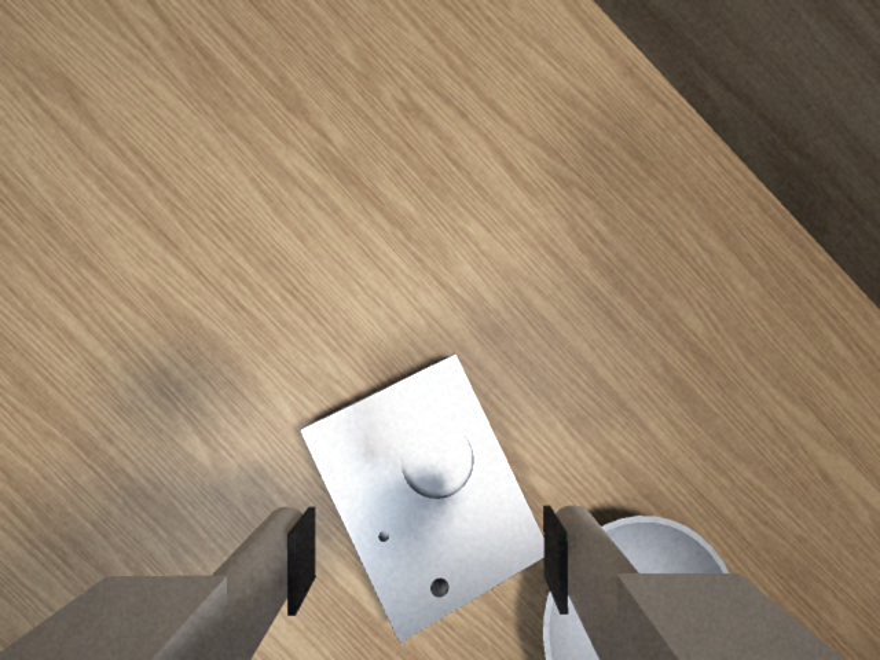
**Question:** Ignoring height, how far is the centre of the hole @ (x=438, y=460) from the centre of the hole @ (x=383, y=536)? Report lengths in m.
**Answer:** Approx. 0.042m

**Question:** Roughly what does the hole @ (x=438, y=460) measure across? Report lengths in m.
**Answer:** Approx. 0.035m

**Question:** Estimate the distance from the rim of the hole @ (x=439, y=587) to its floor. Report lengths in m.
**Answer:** Approx. 0.016m

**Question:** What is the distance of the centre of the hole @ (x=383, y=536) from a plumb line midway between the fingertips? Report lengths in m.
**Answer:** Approx. 0.027m

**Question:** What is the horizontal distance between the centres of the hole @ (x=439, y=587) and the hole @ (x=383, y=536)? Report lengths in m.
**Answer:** Approx. 0.035m

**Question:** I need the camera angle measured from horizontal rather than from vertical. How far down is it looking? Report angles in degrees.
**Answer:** Approx. 80 deg

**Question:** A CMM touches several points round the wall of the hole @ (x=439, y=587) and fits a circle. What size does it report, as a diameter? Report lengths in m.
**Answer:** Approx. 0.009m

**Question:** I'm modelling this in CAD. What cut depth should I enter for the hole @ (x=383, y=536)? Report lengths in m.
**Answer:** Approx. 0.005m

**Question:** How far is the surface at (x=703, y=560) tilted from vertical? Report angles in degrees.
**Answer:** Approx. 34 deg

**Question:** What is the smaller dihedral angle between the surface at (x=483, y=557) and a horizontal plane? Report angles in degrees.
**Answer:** Approx. 0 deg

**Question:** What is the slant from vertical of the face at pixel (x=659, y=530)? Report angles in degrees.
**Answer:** Approx. 37 deg

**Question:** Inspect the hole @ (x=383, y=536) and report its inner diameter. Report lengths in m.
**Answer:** Approx. 0.005m

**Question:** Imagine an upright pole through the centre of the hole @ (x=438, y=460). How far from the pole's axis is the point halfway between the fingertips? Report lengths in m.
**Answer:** Approx. 0.017m

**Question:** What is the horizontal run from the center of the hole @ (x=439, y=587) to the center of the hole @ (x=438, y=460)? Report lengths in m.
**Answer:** Approx. 0.057m

